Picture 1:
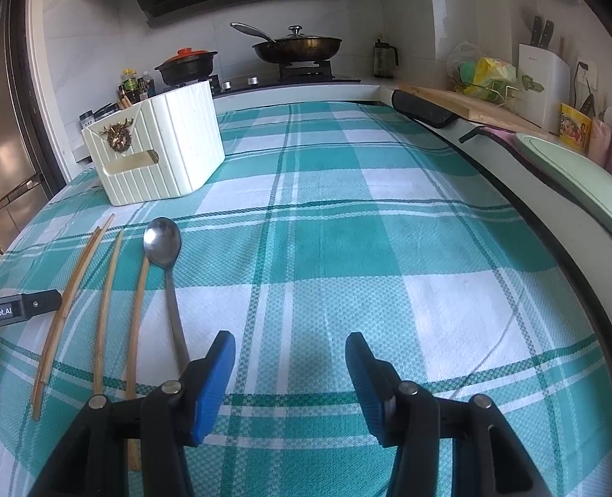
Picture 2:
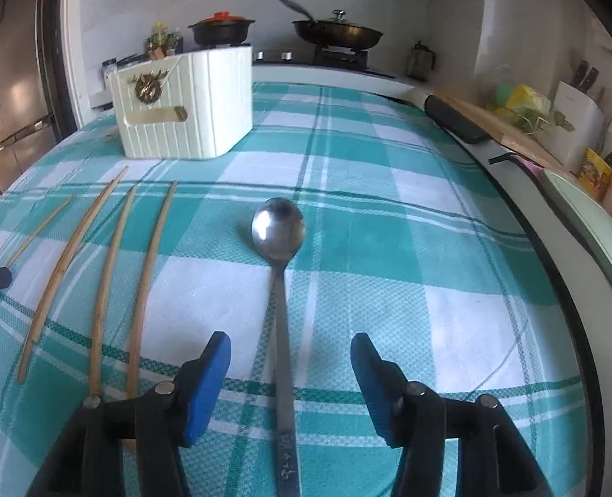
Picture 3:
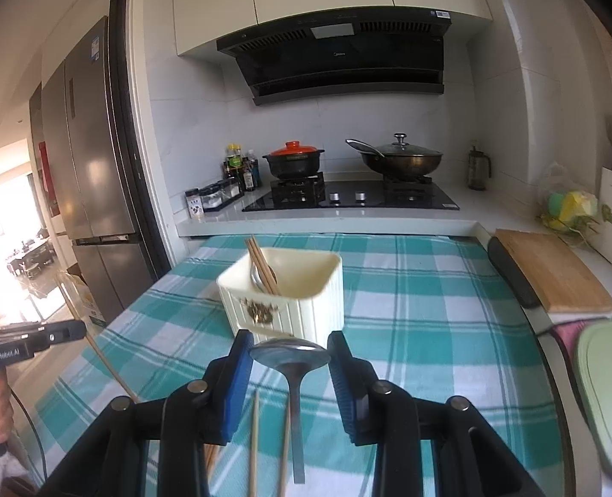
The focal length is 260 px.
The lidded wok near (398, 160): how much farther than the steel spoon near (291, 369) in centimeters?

Approximately 69.3 centimeters.

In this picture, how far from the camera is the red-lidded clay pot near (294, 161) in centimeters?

Approximately 96.6 centimeters.

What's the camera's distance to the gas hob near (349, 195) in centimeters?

Approximately 95.9 centimeters.

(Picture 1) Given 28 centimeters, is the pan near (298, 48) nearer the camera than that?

No.

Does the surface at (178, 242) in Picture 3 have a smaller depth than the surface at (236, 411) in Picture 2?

No.

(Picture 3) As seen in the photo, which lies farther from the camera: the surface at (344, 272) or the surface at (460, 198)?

The surface at (460, 198).

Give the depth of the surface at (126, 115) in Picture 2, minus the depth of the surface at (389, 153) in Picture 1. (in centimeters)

-10.4 centimeters.

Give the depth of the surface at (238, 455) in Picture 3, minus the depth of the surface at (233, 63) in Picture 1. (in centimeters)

-75.4 centimeters.

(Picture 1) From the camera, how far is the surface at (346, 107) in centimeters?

Approximately 59.9 centimeters.

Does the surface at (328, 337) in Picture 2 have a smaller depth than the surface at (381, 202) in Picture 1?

Yes.

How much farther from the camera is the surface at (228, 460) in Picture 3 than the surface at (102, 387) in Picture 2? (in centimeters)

12.5 centimeters.

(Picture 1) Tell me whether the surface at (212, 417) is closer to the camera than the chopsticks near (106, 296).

Yes.

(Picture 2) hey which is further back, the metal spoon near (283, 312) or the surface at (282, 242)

The surface at (282, 242).

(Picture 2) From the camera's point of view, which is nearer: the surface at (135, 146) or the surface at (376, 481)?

The surface at (376, 481).

